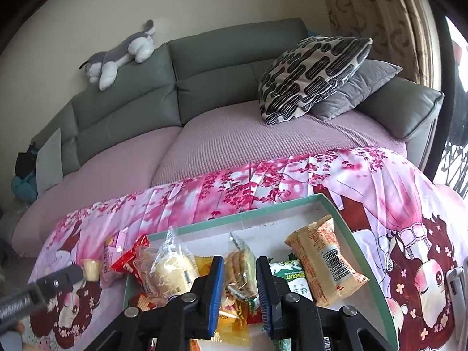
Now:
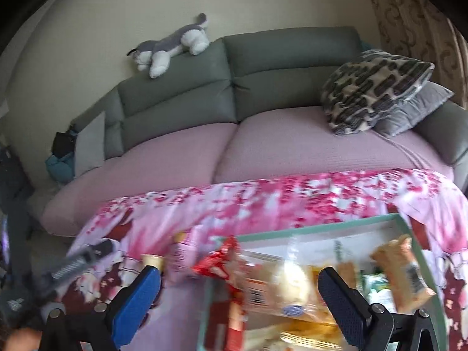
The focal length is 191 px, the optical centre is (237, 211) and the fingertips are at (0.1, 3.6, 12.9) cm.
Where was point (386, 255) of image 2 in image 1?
[300, 241]
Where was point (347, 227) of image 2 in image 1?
[260, 214]
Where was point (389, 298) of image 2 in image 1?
[304, 288]
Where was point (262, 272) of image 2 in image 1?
[151, 265]
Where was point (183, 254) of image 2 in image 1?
[110, 255]
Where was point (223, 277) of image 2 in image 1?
[132, 272]
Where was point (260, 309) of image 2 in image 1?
[155, 299]
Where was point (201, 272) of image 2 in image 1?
[118, 270]
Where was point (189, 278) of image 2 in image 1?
[117, 278]
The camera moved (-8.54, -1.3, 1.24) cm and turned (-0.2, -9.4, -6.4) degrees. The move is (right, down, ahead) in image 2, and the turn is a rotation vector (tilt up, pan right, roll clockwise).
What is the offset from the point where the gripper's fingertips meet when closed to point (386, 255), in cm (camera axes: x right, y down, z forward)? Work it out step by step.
Match in image 1: (300, 241)
Lens distortion: too large to triangulate
Depth by eye ≈ 17.8 cm
Right of the camera ≈ 18.5 cm
Down from the camera ≈ 5.5 cm
From the fingertips = (right, down, depth) − fingertips = (18.5, 5.5, 17.8) − (0.1, 3.6, 12.9) = (18.4, 1.9, 4.9) cm
If I closed now, would that point be between the fingertips? no
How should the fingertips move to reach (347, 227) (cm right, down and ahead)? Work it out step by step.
Match in image 1: (260, 214)
Lens distortion: too large to triangulate
Depth by eye ≈ 24.1 cm
Right of the camera ≈ 15.7 cm
Down from the camera ≈ 2.2 cm
From the fingertips = (right, down, depth) − fingertips = (15.7, 2.2, 24.1) − (0.1, 3.6, 12.9) = (15.6, -1.4, 11.2) cm
If I closed now, would that point be between the fingertips? no
